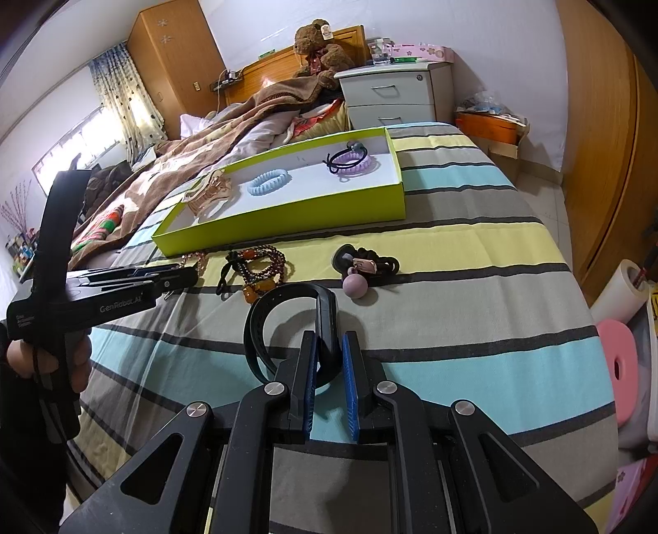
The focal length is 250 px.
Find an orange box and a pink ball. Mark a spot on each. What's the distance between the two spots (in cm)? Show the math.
Orange box: pixel (478, 125), depth ≈ 81.3 cm
Pink ball: pixel (355, 286), depth ≈ 15.1 cm
Offset across the image ≈ 92.6 cm
Depth offset = 81.3 − 15.1 = 66.2 cm
Distance = √(offset across the image² + depth offset²) = √(92.6² + 66.2²) = 113.8 cm
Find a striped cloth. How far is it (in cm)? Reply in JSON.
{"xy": [485, 318], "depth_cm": 12.3}
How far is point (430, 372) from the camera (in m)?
0.114
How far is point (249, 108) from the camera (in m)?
1.118
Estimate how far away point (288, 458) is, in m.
0.102
